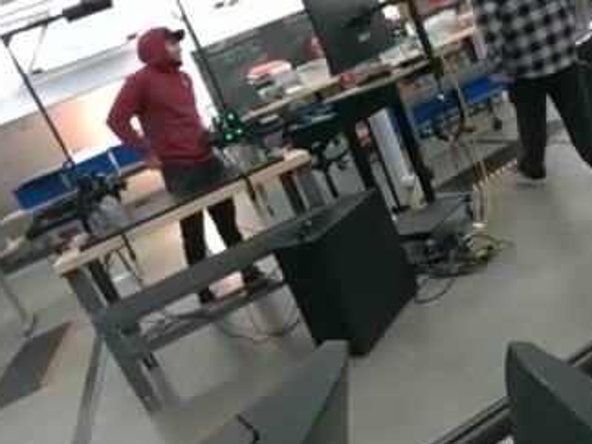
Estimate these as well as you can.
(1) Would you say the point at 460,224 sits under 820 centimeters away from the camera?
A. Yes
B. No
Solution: A. Yes
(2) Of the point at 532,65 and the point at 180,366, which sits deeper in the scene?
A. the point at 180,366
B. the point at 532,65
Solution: A. the point at 180,366
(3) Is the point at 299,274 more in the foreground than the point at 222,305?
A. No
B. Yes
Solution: B. Yes
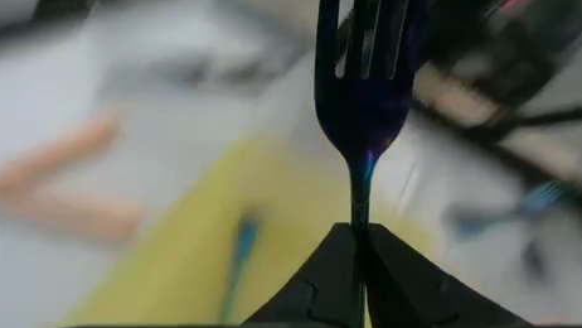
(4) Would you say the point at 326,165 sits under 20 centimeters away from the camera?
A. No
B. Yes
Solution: A. No
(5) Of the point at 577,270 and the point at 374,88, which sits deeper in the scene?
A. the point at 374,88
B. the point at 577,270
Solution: B. the point at 577,270
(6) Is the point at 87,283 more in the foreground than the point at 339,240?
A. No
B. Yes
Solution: A. No
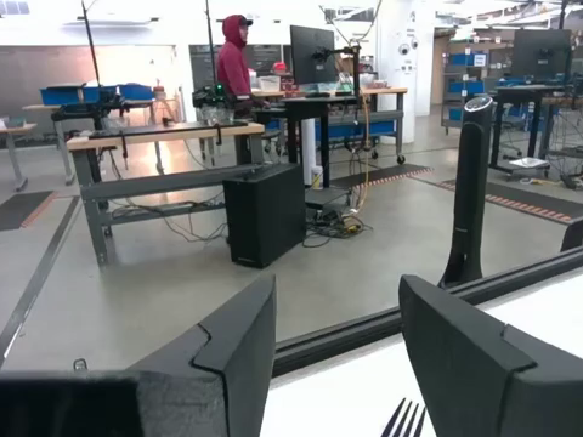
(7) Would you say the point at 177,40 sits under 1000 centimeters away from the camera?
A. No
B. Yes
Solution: B. Yes
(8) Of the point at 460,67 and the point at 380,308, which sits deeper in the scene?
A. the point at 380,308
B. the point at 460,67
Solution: B. the point at 460,67
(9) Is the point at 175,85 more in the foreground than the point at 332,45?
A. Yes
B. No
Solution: B. No
